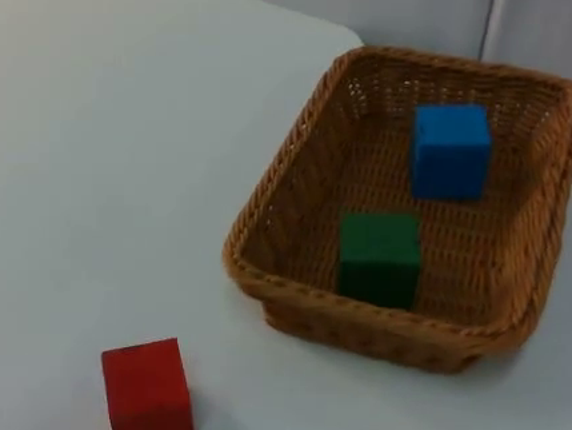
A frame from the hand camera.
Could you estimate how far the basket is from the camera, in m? about 0.591 metres
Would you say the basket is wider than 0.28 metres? no
